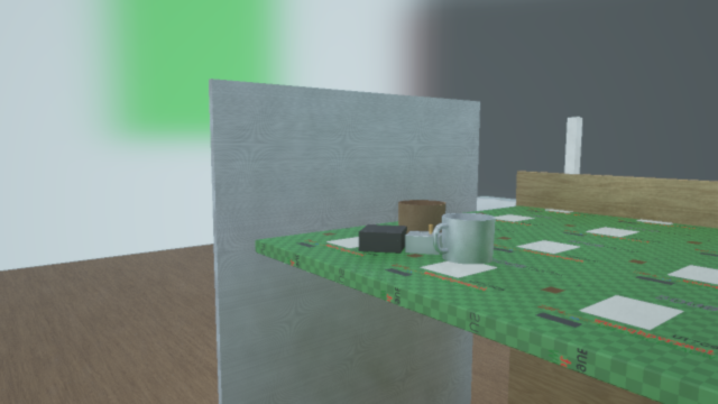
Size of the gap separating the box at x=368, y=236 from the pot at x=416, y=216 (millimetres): 88mm
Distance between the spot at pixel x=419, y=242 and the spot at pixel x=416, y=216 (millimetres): 170mm
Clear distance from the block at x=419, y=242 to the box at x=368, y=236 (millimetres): 7mm
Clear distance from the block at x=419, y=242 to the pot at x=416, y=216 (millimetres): 113mm
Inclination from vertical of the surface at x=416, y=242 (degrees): 0 deg
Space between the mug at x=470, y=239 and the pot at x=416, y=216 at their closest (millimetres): 164mm
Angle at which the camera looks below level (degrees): 7 deg
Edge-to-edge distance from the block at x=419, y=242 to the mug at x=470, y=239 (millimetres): 11mm
